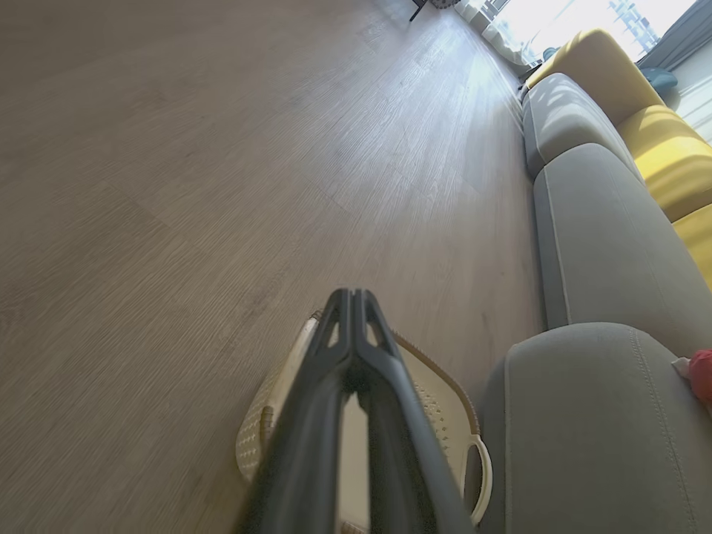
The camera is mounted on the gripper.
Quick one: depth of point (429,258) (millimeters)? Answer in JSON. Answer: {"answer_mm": 929}
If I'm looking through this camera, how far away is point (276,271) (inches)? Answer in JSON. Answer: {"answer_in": 24.9}
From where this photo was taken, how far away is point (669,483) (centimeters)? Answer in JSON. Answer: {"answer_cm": 40.5}
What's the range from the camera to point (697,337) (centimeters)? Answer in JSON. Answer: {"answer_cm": 76.1}
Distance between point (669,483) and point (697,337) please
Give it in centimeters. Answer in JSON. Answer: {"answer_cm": 53.3}
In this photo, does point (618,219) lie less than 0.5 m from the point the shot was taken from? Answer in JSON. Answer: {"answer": false}
